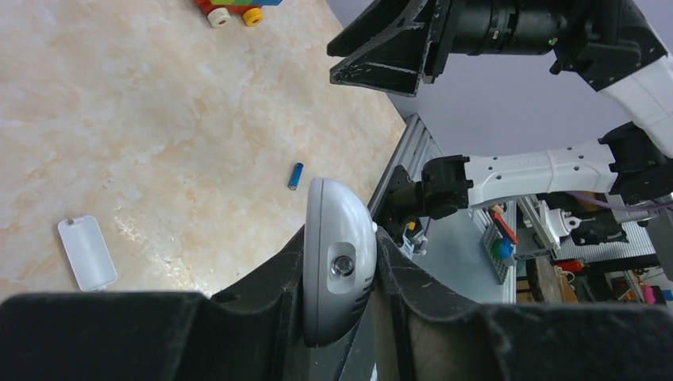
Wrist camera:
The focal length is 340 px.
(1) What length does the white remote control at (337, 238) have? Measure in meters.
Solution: 0.042
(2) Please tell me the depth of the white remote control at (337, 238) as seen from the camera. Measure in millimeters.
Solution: 86
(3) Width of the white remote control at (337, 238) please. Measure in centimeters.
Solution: 1.9
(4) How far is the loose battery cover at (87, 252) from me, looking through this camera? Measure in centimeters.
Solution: 27.6
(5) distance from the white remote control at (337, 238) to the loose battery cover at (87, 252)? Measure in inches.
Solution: 11.1
